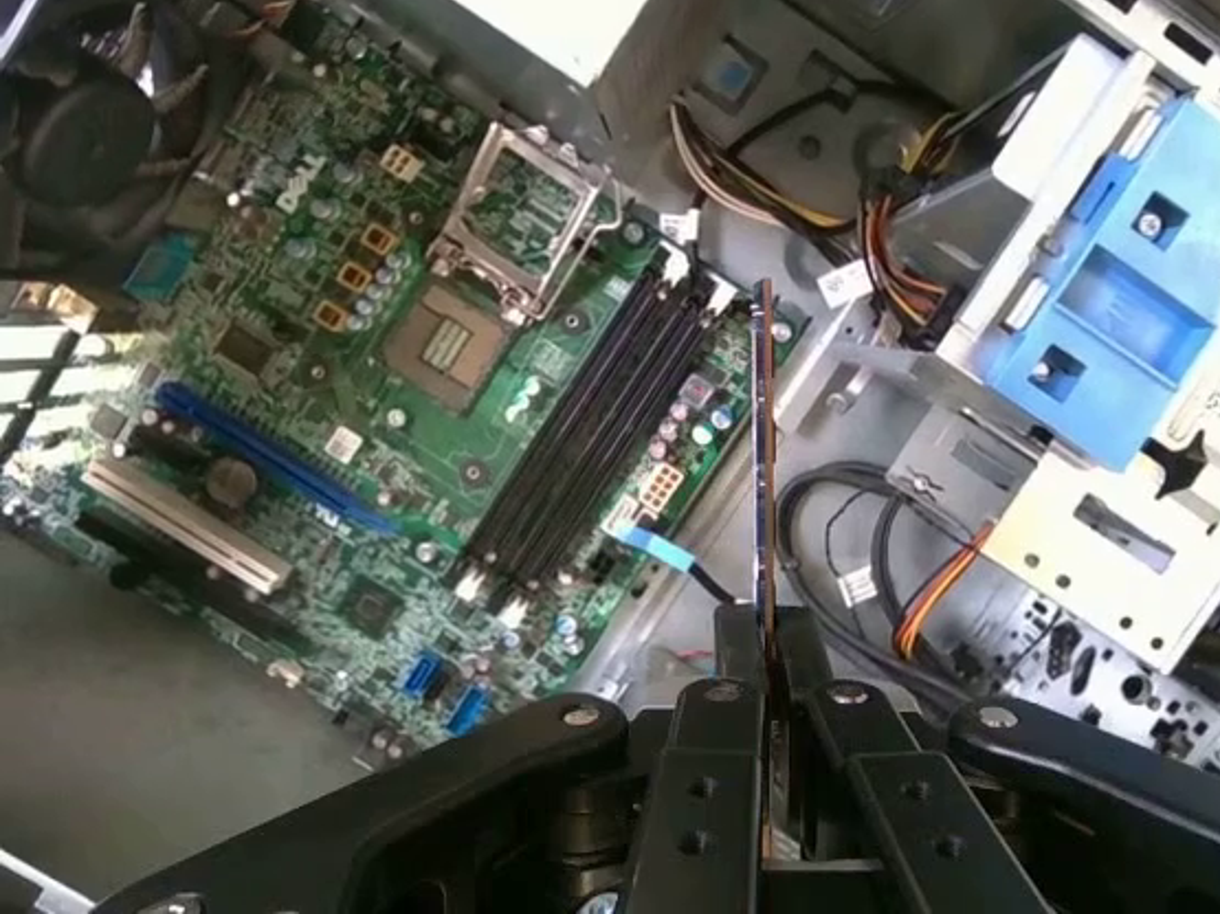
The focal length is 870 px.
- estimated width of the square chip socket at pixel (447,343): 4.0 cm.
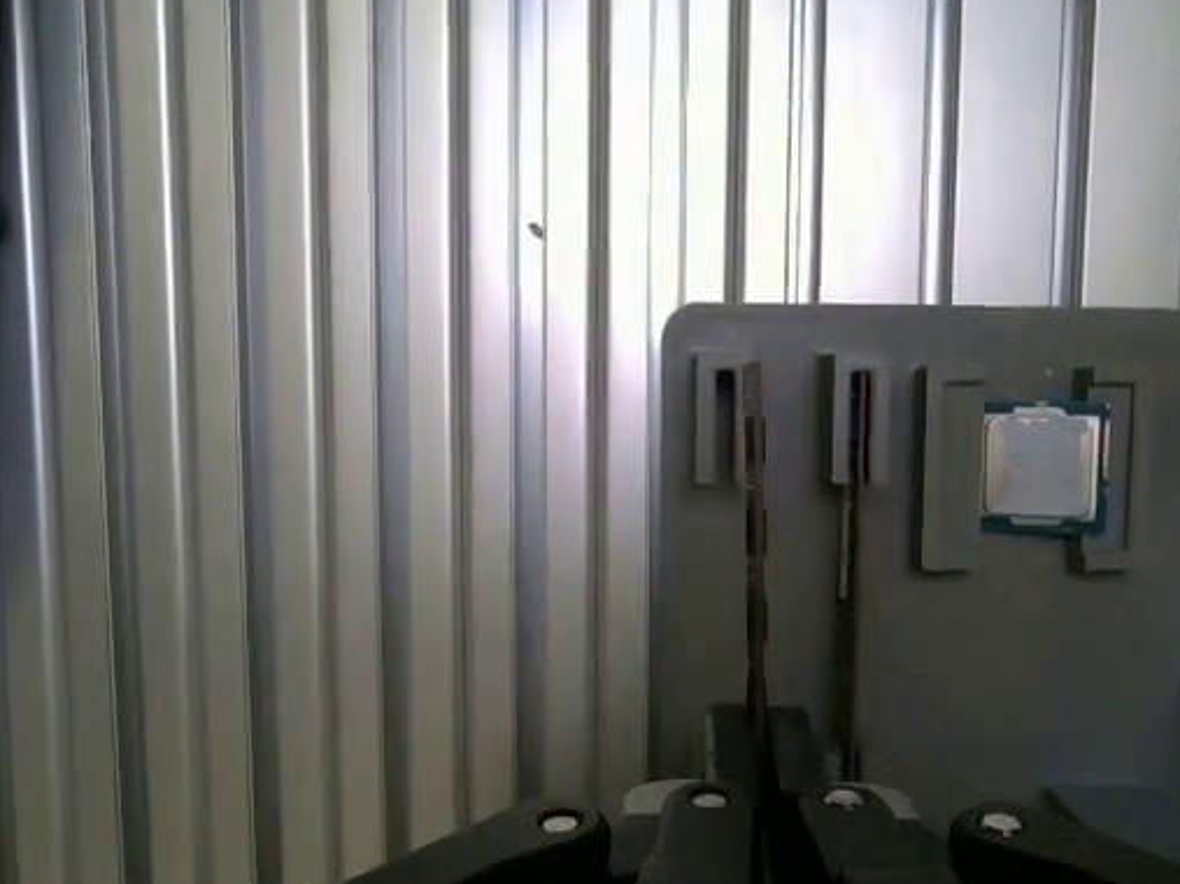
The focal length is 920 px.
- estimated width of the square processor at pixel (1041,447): 3.3 cm.
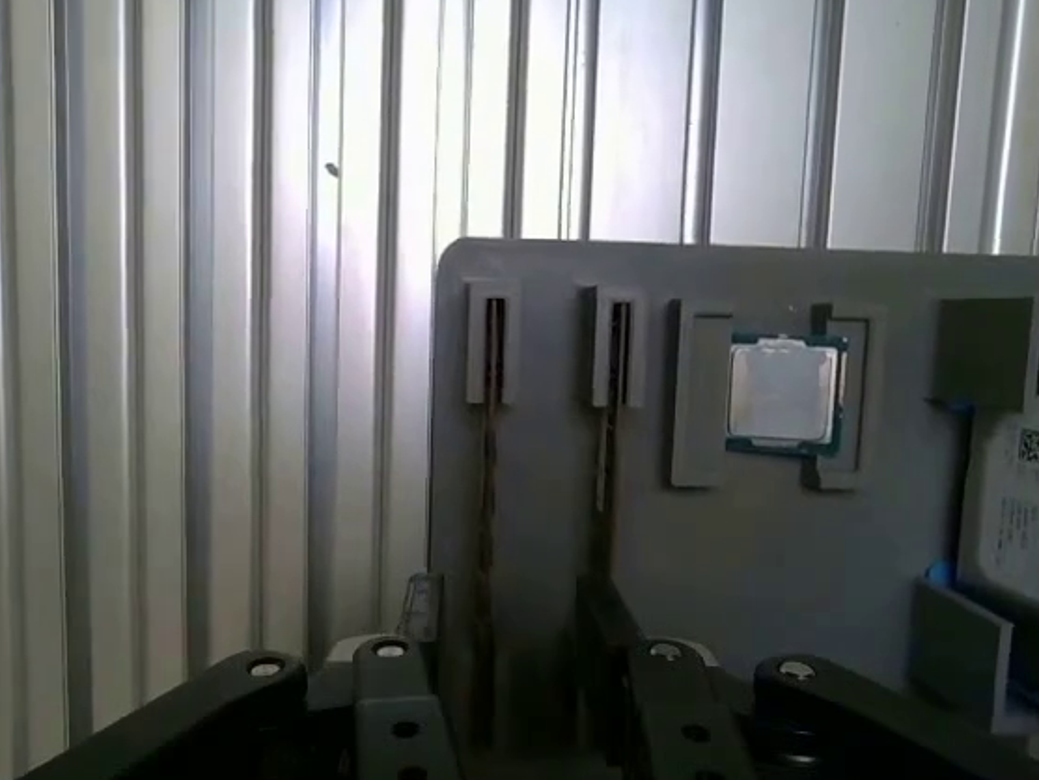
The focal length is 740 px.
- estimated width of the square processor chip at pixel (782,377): 3.4 cm.
